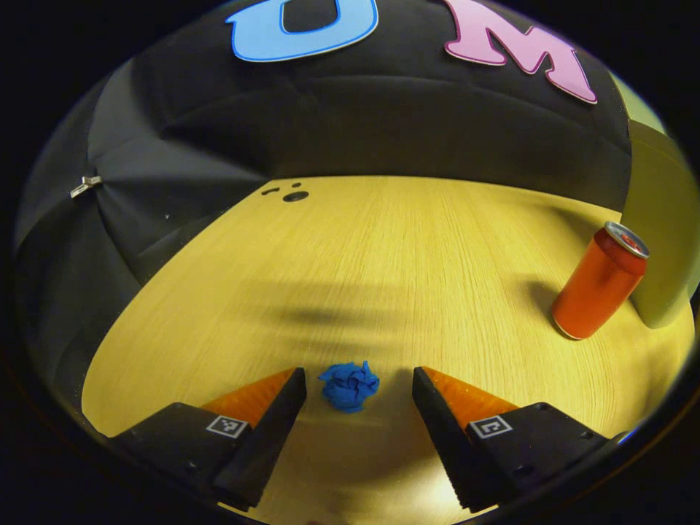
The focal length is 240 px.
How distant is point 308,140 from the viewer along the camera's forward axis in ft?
1.384

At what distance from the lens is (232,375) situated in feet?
0.482

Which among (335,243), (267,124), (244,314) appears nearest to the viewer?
(244,314)

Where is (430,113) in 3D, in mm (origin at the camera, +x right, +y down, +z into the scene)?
(146, -315, 330)

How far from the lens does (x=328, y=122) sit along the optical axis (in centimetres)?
38.0

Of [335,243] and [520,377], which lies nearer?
[520,377]

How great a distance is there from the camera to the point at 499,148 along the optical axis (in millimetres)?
348

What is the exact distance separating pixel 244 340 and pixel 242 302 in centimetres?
5.3

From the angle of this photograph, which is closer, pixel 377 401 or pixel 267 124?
pixel 377 401

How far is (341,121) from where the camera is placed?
0.376 metres

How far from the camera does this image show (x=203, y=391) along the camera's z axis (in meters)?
0.132

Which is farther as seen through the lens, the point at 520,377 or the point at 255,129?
the point at 255,129

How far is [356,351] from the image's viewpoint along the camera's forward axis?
0.165 metres

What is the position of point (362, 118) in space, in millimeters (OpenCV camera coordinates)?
(21, -312, 366)

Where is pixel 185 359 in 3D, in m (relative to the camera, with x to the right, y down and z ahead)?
(-0.150, 0.098, 0.156)

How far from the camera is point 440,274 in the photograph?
8.99 inches

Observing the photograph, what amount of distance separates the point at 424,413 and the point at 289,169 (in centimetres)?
55.7

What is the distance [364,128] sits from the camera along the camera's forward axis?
0.385 metres

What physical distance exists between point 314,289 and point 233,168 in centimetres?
47.8

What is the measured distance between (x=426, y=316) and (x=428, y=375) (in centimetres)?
7.1

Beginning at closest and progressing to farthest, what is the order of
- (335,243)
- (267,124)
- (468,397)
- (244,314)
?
1. (468,397)
2. (244,314)
3. (335,243)
4. (267,124)

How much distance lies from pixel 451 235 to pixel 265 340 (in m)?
0.262

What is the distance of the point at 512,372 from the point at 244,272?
0.292 m
